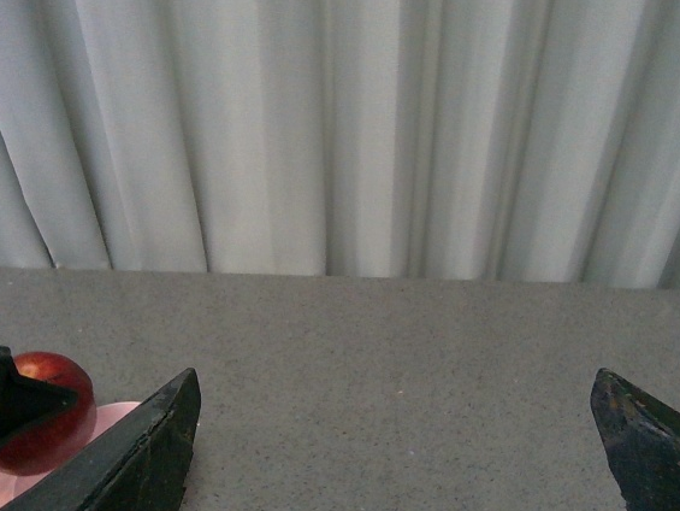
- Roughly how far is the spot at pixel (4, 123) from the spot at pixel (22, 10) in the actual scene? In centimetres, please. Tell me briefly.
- About 13.2 cm, straight-line.
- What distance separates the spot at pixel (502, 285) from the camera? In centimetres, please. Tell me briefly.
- Approximately 68.4 cm.
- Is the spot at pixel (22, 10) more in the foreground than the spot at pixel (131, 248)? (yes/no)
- Yes.
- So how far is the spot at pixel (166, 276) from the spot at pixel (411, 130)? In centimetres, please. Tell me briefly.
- Approximately 40.1 cm.
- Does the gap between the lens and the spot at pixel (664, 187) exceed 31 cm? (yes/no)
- Yes.
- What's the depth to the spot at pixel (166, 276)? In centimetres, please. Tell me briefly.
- Roughly 70.0 cm from the viewpoint.
